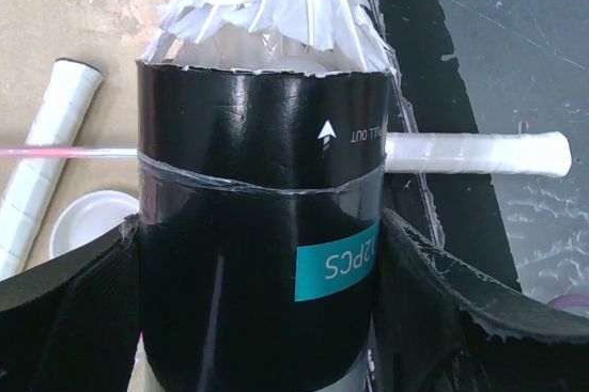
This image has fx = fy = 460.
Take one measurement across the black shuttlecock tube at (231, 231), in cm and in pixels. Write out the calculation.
Actual size ≈ 5.8 cm
Endpoints: (139, 228), (375, 238)
Size in the image = √((375 - 139)² + (238 - 228)²) = 236 px
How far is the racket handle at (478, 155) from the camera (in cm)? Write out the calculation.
Actual size ≈ 2.4 cm
Endpoints: (478, 135), (478, 172)
Size in the image = 172 - 135 = 37 px
Depth = focal length × actual size / size in the image = 460 × 2.4 / 37 = 29.8 cm
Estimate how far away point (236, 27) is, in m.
0.10
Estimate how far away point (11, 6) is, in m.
0.33
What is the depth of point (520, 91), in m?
0.33
